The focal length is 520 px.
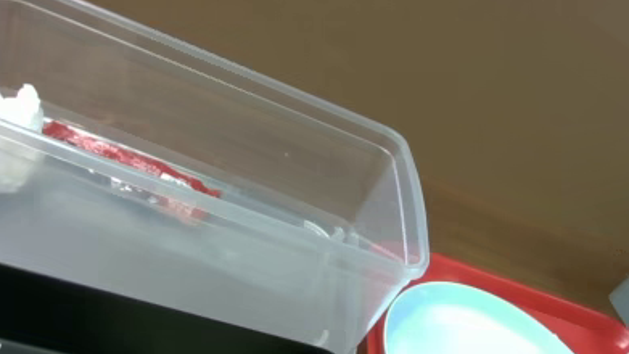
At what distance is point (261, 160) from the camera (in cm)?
42.7

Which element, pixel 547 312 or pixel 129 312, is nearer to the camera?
pixel 129 312

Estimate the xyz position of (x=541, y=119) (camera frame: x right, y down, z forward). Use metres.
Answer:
(0.270, -0.068, 0.604)

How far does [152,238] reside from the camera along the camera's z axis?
262 mm

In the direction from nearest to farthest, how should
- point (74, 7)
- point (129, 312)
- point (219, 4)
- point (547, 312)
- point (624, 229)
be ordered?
point (129, 312) → point (74, 7) → point (547, 312) → point (219, 4) → point (624, 229)

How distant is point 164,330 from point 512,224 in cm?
47.8

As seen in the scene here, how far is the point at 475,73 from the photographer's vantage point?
0.581 meters

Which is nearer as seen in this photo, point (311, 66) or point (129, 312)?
point (129, 312)

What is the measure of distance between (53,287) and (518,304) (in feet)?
1.238

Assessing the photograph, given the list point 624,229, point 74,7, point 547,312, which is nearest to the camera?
point 74,7

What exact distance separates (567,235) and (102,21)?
582 millimetres

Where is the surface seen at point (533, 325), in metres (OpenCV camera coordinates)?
(0.180, 0.122, 0.408)

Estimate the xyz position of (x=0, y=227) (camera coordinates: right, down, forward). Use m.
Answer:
(-0.154, 0.025, 0.267)

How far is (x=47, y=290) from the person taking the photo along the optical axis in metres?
0.253

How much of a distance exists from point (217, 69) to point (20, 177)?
0.178 metres

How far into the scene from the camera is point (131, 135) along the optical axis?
1.395 feet

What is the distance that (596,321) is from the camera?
0.470 m

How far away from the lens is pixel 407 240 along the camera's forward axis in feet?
0.971

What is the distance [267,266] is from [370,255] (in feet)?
0.174

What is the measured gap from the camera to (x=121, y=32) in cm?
39.0

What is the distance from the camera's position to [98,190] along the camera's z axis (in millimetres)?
249

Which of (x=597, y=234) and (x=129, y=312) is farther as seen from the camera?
(x=597, y=234)

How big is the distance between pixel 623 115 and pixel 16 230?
61.8cm
